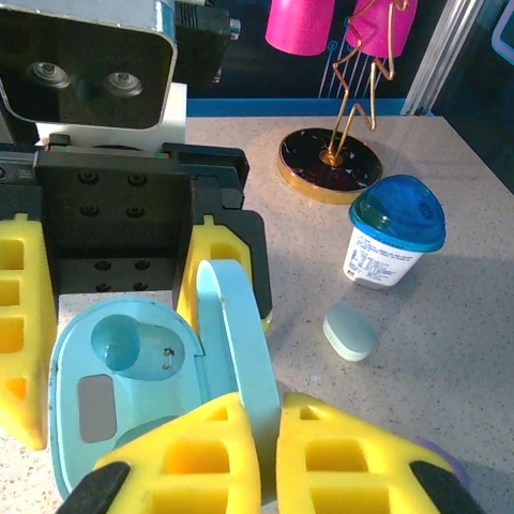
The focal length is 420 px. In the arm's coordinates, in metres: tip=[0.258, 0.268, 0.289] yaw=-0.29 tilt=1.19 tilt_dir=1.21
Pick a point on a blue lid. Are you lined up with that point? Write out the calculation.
Blue lid: pixel (396, 211)
Spot straight below the gripper: (268, 417)
Offset right in the image ~ 0.163 m
Offset up in the image ~ 0.285 m
Image right, in the arm's axes = (cos(yaw), sin(yaw)) = (cos(-0.29), sin(-0.29)) = (0.958, -0.286)
Image up, in the arm's axes = (-sin(yaw), cos(yaw)) = (0.286, 0.958)
Move = offset right * image right + offset up * image up = 0.163 * (0.958, -0.286) + 0.285 * (0.286, 0.958) = (0.238, 0.226) m
Goal = tip + move = (0.258, 0.268) + (0.238, 0.226) = (0.496, 0.494) m
Distance to move = sqrt(0.238**2 + 0.226**2) = 0.328 m
Lined up (within 0.02 m)? 0.328 >= 0.02, so no
